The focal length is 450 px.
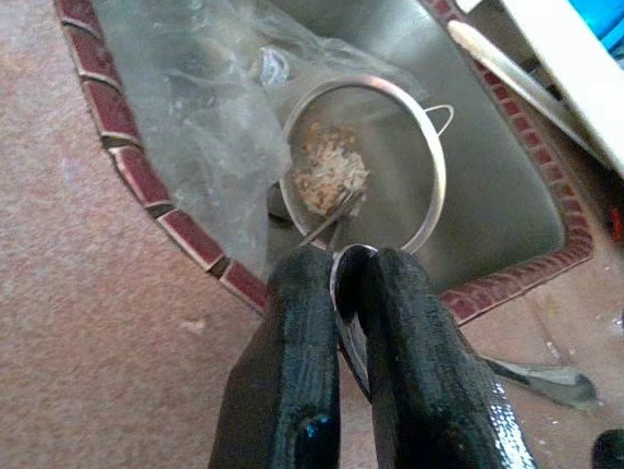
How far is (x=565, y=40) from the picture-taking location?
39.8 centimetres

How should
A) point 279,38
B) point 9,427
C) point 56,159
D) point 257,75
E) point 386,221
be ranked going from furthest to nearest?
point 386,221
point 279,38
point 257,75
point 56,159
point 9,427

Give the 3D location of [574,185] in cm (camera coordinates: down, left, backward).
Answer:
(-4.7, -25.2, -41.9)

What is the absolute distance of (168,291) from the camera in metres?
0.100

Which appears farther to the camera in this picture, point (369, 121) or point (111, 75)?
point (369, 121)

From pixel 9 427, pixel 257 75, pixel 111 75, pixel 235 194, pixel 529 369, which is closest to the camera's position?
pixel 9 427

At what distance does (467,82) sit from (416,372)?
1.469 ft

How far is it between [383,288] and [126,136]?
0.265ft

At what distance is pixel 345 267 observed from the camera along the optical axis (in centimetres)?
10.2

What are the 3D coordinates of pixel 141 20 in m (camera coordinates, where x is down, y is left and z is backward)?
(-0.135, 0.108, -0.276)

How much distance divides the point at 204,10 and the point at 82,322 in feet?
0.928

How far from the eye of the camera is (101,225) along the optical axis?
0.325ft

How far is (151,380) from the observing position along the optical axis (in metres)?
0.089

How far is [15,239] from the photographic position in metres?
0.087

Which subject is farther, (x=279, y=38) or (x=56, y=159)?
(x=279, y=38)

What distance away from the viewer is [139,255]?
10.1cm

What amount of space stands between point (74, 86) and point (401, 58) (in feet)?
1.370

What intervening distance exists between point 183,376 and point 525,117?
1.466 feet

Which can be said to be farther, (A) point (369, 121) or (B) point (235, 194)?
(A) point (369, 121)

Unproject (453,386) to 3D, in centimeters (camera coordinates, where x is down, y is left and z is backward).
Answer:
(2.1, -2.0, -6.0)

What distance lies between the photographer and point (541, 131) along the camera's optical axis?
0.437 meters

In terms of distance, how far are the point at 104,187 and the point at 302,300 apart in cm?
5.9

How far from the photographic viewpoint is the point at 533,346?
0.663 ft
